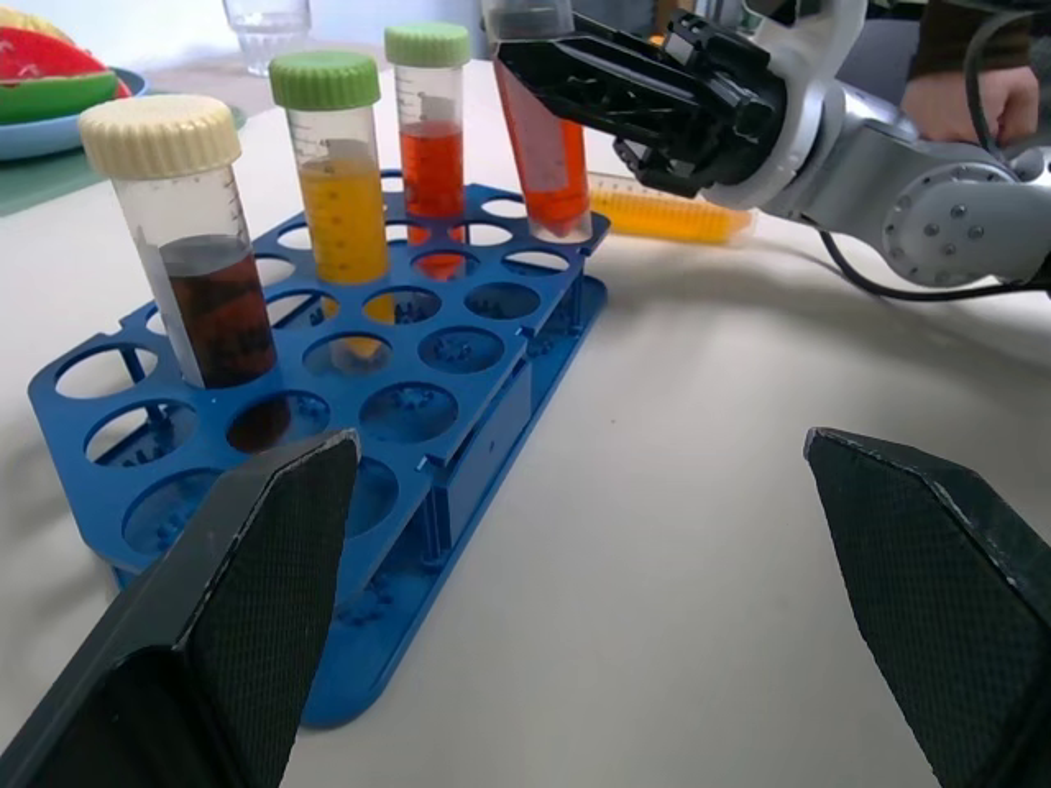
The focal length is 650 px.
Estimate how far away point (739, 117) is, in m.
0.246
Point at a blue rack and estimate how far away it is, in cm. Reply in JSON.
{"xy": [447, 398], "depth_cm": 19.8}
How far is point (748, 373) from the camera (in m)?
0.278
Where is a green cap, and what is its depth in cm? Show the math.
Location: (307, 81)
Endpoints: (271, 82), (376, 77)
Apparent size = √((376 − 271)² + (82 − 77)²) = 105 px
Physical size ≈ 3.4 cm
Depth = focal length × physical size / apparent size = 650 × 3.4 / 105 = 21.0 cm
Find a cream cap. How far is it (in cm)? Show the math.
Location: (148, 138)
Endpoints: (84, 145), (234, 128)
Apparent size = √((234 − 84)² + (145 − 128)²) = 151 px
Physical size ≈ 3.5 cm
Depth = focal length × physical size / apparent size = 650 × 3.5 / 151 = 15.1 cm
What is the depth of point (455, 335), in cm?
22.6
